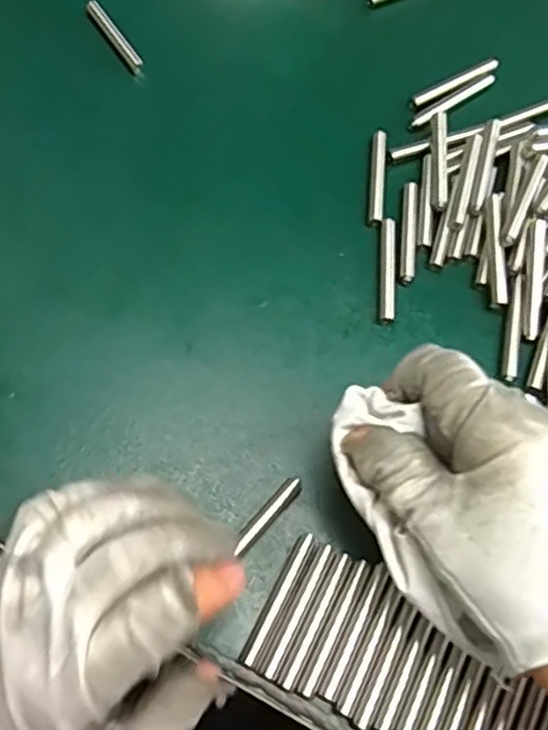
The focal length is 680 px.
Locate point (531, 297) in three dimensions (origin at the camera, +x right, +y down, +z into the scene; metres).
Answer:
(0.123, -0.032, 0.339)

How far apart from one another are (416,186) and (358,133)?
47 mm

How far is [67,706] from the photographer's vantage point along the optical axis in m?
0.209

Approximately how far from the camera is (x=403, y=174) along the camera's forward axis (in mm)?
372

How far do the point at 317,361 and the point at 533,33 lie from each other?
0.252 meters

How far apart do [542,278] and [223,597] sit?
0.221 m

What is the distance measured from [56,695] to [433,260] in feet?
0.853

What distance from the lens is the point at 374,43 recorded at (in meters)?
0.410

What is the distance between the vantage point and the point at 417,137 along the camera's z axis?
0.381 metres

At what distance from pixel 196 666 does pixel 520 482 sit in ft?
0.417

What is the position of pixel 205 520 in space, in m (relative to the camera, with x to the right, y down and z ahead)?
(-0.025, 0.058, 0.248)

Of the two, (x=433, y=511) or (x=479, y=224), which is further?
(x=479, y=224)

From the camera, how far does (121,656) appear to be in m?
0.209

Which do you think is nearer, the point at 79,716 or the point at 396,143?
the point at 79,716

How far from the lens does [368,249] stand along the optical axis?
13.95 inches

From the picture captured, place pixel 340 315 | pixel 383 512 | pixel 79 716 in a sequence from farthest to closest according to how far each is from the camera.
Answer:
pixel 340 315
pixel 383 512
pixel 79 716

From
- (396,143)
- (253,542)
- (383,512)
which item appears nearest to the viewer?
(383,512)

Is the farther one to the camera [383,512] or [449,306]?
[449,306]

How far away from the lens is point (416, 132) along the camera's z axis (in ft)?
1.258

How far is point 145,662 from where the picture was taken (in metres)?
0.210

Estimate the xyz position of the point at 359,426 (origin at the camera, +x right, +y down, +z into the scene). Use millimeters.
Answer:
(31, 23, 253)

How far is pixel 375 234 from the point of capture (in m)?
0.357
